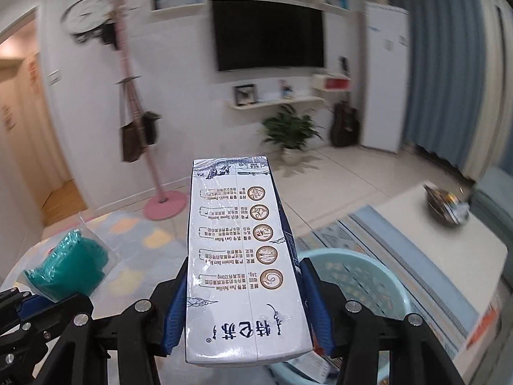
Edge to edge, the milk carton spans 0.054 meters.
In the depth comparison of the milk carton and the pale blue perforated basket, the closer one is the milk carton.
